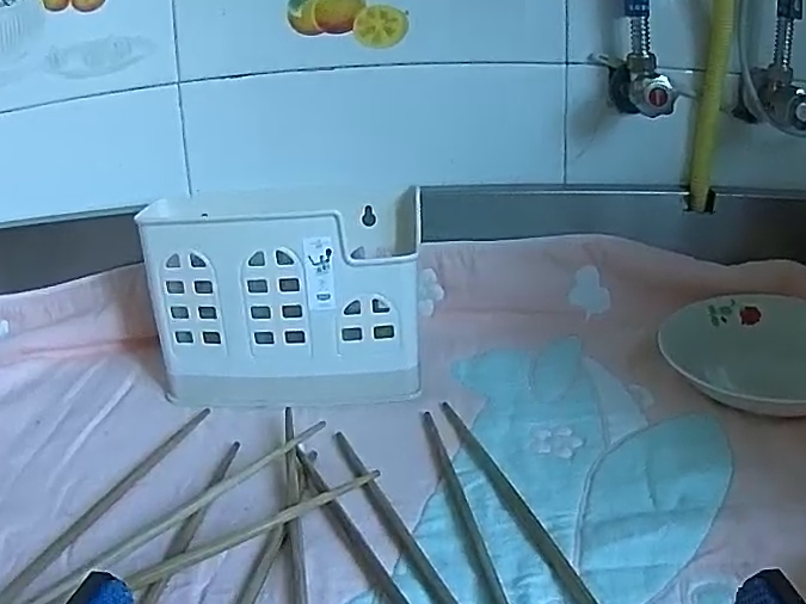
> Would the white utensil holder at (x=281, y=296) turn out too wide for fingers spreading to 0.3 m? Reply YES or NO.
NO.
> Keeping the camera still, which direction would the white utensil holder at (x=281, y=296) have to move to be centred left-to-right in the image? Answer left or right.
right
